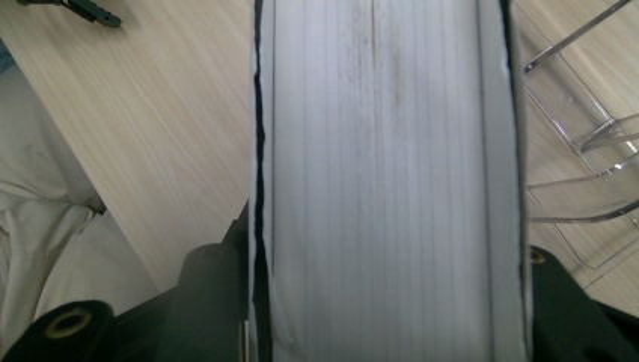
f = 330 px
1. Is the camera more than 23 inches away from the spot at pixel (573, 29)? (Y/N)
N.
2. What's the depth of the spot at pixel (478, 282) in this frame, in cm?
6.1 centimeters, roughly.
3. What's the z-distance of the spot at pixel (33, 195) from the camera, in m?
0.385 meters from the camera.
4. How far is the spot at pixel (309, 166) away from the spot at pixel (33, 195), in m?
About 0.465 meters apart.
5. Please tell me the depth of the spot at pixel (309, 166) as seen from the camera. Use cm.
It's 6.4 centimeters away.
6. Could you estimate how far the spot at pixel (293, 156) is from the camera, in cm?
Around 6.4 centimeters.
